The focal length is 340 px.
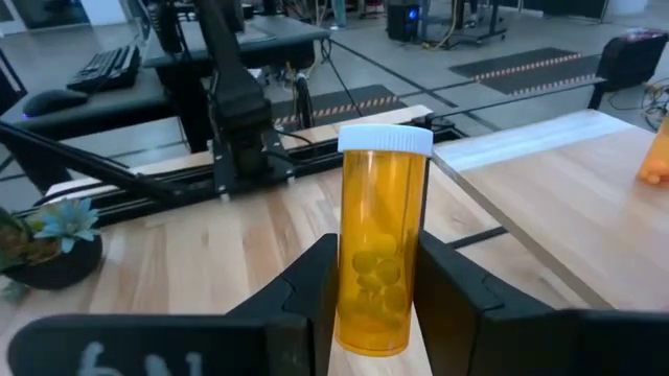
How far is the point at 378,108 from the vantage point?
2.888 m

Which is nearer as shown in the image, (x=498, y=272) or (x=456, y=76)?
(x=498, y=272)

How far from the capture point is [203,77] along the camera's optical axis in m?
0.820

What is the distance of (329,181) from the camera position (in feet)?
1.832

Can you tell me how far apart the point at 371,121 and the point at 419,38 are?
4260 millimetres

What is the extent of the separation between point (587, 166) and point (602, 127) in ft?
0.269

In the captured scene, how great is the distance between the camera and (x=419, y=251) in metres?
0.094

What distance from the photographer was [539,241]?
0.700 ft

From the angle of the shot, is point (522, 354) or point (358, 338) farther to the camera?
point (358, 338)

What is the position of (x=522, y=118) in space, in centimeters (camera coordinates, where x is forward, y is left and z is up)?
(250.4, -135.5, 52.8)

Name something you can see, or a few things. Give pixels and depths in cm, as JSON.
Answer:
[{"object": "orange bottle", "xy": [383, 252], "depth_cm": 9.1}]

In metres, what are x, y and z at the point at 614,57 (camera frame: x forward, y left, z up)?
(2.585, -2.111, 1.014)

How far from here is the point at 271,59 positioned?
909 millimetres

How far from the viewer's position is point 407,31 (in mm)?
4424

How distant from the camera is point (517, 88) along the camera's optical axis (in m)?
2.925

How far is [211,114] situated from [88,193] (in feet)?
0.875

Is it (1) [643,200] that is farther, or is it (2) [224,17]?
(2) [224,17]

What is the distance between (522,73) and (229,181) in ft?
11.314
